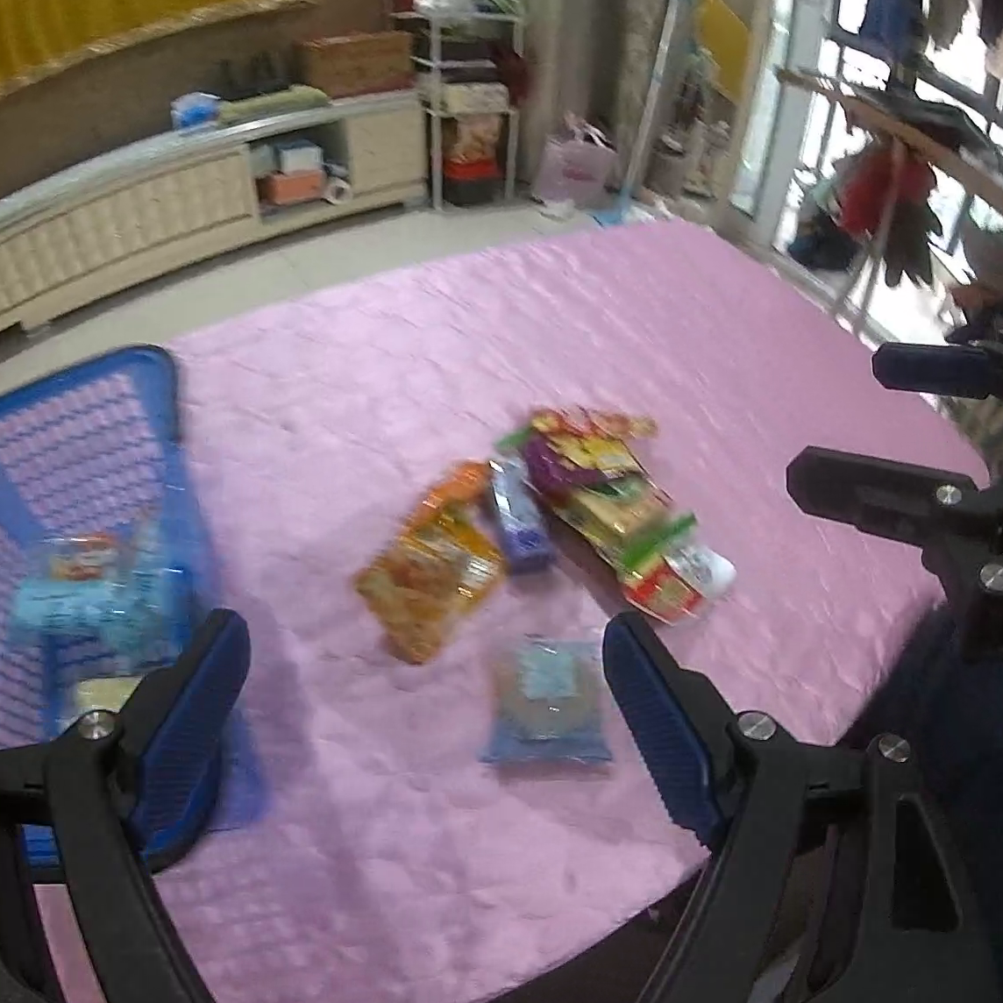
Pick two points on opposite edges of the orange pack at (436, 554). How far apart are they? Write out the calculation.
True size ≈ 6.4 cm
Opposite edges: (402, 524), (486, 599)
Size in pixels = √((486 - 402)² + (599 - 524)²) = 113 px
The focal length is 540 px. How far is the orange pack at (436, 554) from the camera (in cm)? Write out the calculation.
Depth = focal length · true size / size in pixels = 540 · 6.4 / 113 = 30.6 cm
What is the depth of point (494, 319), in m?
0.476
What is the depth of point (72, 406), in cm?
26.0
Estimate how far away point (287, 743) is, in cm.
24.2
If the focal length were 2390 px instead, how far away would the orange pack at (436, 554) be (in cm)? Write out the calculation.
Depth = focal length · true size / size in pixels = 2390 · 6.4 / 113 = 135.4 cm
